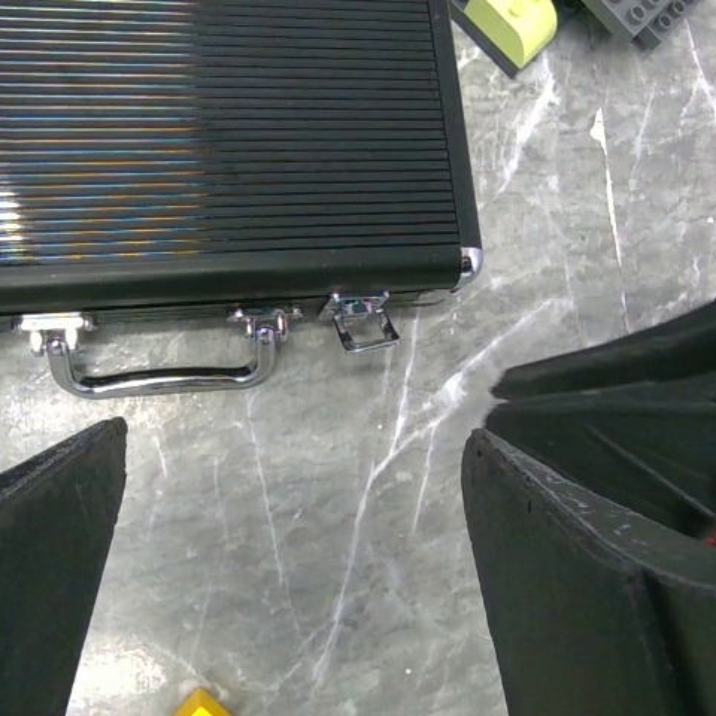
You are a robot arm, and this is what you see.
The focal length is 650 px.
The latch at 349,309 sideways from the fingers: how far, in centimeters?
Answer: 1.9cm to the right.
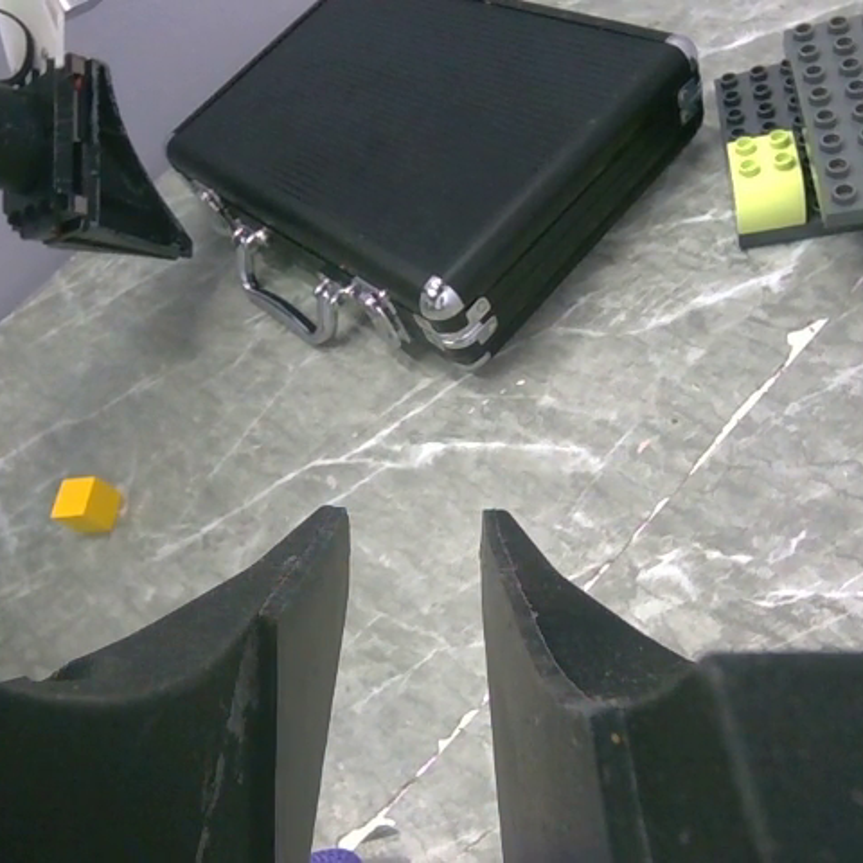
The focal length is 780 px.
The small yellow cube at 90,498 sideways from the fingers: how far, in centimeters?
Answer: 19.6cm to the left.
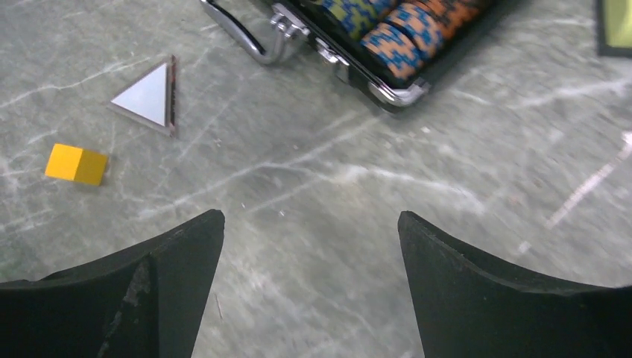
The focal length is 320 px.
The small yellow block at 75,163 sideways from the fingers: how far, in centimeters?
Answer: 17.4cm to the left.
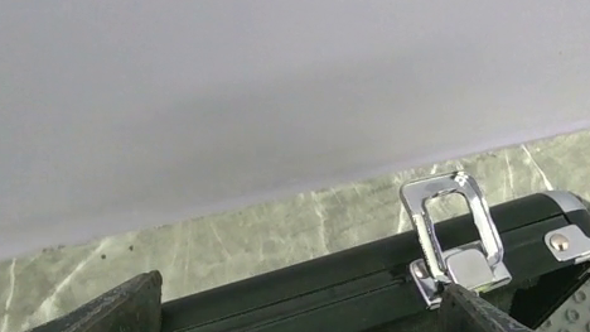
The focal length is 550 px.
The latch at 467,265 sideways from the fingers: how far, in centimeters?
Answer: 4.7cm to the right.
